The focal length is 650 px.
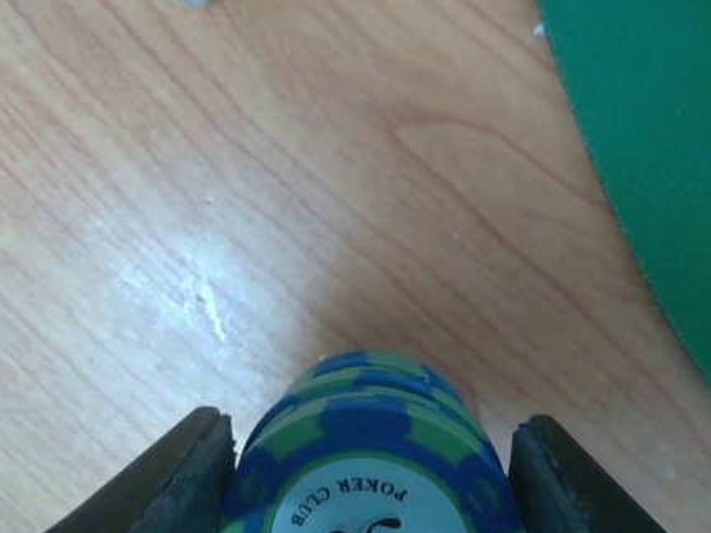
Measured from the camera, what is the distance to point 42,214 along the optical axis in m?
0.125

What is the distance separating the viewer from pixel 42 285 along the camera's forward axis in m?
0.127

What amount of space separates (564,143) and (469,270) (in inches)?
1.10

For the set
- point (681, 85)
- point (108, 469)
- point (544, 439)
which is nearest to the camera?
point (544, 439)

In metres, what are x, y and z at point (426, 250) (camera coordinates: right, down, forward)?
(0.013, -0.003, 0.117)

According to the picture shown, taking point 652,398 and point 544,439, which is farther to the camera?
point 652,398

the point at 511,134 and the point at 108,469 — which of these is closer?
the point at 511,134

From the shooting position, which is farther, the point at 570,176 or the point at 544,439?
the point at 570,176

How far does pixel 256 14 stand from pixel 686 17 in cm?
7.4

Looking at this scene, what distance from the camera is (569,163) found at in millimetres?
112

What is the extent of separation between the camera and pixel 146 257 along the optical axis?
0.406 ft

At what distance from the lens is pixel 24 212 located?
0.411ft

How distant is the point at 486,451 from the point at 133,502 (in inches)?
1.68

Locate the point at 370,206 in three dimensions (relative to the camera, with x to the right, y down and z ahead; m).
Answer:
(0.003, -0.011, 0.117)

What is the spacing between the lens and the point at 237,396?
0.414 feet

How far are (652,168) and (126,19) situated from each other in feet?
0.319

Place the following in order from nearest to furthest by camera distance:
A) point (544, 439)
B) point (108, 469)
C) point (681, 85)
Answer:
point (544, 439)
point (681, 85)
point (108, 469)

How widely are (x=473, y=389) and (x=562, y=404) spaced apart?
0.016m

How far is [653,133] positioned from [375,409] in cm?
6.8

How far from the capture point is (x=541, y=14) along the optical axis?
0.107 m

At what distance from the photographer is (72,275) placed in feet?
0.414

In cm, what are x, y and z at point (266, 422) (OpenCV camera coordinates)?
(-1.3, 2.2, 9.4)

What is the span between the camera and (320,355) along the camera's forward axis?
12.3cm
